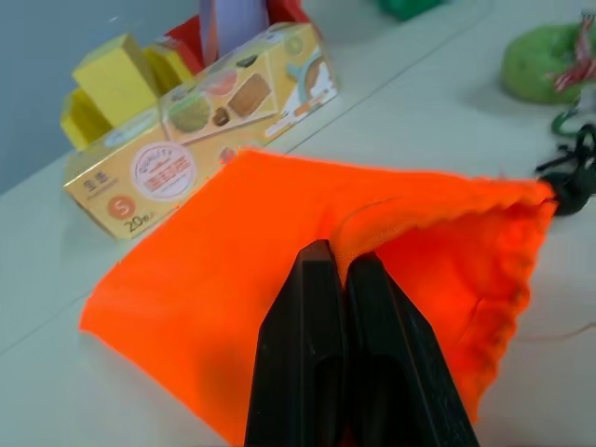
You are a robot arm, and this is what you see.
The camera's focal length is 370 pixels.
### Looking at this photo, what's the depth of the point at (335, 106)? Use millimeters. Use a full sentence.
In camera coordinates, the point at (335, 106) has a depth of 293 mm.

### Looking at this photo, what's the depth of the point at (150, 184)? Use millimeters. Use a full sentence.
In camera coordinates, the point at (150, 184) has a depth of 267 mm.

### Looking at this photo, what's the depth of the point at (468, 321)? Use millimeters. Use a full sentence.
In camera coordinates, the point at (468, 321) has a depth of 116 mm.

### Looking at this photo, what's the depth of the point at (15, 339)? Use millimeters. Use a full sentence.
In camera coordinates, the point at (15, 339) has a depth of 245 mm.

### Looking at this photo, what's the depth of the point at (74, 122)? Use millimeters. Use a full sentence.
In camera coordinates, the point at (74, 122) has a depth of 313 mm.

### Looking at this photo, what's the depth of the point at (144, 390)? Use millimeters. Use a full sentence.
In camera coordinates, the point at (144, 390) has a depth of 169 mm.

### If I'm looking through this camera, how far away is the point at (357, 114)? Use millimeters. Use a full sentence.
The camera's distance to the point at (357, 114) comes out to 271 mm.

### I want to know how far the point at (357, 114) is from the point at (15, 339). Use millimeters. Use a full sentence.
The point at (15, 339) lies at a distance from the point at (357, 114) of about 285 mm.

